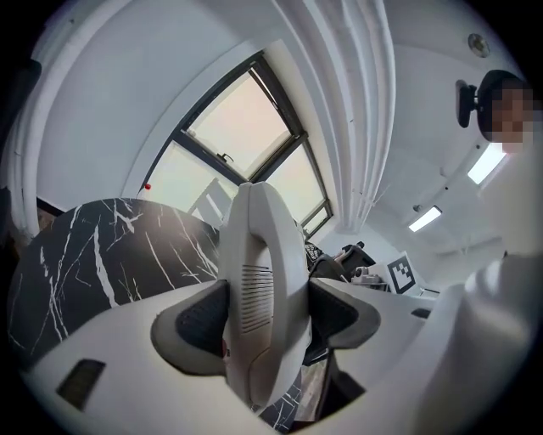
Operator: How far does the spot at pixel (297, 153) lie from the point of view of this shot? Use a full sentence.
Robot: The spot at pixel (297, 153) is at a depth of 57.4 in.
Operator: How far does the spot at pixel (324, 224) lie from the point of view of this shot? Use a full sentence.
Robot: The spot at pixel (324, 224) is at a depth of 130.5 in.
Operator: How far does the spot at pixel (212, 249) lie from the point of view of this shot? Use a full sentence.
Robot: The spot at pixel (212, 249) is at a depth of 18.9 in.
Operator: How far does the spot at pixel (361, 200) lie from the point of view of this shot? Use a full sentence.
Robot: The spot at pixel (361, 200) is at a depth of 75.3 in.
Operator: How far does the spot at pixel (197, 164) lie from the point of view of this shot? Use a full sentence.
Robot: The spot at pixel (197, 164) is at a depth of 38.4 in.
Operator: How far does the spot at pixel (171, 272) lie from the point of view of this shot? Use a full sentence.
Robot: The spot at pixel (171, 272) is at a depth of 10.8 in.
